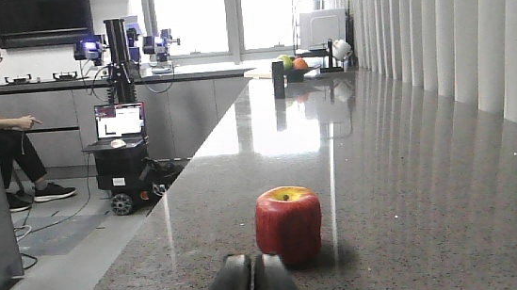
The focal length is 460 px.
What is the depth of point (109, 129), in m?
3.217
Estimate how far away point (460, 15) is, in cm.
119.4
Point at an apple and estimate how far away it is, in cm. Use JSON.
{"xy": [289, 223], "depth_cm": 40.5}
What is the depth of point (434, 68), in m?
1.496
